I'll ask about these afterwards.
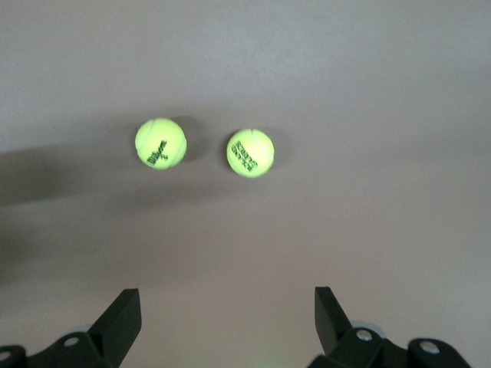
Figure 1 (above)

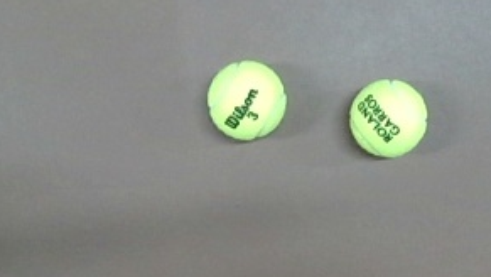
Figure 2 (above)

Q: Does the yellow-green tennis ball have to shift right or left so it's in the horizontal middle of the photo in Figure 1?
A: Right
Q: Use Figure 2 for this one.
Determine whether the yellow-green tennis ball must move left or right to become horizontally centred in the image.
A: Left
